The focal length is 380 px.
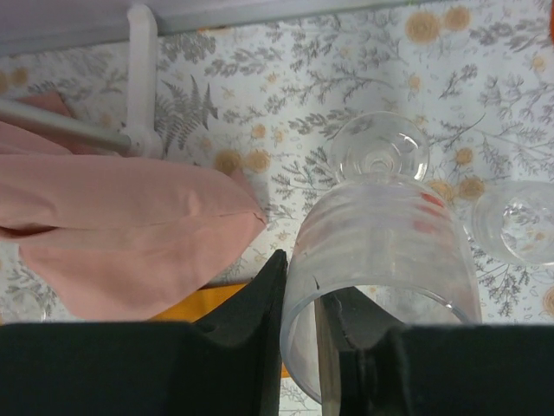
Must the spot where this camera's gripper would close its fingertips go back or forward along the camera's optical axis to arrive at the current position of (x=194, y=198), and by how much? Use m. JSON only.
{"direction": "forward", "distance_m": 0.176}

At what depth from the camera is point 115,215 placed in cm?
25.5

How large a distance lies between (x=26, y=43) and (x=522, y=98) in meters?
0.678

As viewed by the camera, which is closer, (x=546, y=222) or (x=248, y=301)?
(x=248, y=301)

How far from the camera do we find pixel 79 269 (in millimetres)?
458

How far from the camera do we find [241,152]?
1.606 ft

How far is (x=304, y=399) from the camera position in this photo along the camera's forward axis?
18.20 inches

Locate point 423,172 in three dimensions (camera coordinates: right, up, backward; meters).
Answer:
(0.174, 0.042, -0.431)

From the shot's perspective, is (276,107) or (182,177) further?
(276,107)

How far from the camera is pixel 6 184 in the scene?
7.37 inches

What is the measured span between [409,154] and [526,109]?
5.50 inches

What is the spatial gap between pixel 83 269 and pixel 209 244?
151 millimetres

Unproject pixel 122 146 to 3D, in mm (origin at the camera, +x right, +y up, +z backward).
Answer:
(-187, 75, -469)

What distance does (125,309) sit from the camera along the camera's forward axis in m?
0.469

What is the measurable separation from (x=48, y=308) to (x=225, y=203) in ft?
1.209

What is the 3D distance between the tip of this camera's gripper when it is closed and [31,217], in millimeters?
157

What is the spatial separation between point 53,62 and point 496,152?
0.611 m

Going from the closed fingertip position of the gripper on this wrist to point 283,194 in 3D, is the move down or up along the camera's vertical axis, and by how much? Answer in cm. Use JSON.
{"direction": "up", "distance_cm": 3.7}

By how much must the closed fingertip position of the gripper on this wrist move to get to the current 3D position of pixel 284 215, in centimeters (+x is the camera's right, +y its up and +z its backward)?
(0.0, 1.1, -32.5)

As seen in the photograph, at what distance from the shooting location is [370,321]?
7.6cm

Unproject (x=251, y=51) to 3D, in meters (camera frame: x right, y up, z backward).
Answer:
(-0.032, 0.202, -0.489)

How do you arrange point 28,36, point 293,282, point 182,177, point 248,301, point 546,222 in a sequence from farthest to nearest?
point 28,36 > point 182,177 > point 546,222 > point 293,282 > point 248,301

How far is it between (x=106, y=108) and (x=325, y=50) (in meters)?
0.310

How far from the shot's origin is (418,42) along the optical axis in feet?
1.438

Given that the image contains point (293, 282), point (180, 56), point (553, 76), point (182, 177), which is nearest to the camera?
point (293, 282)

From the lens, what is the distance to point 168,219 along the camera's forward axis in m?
0.310
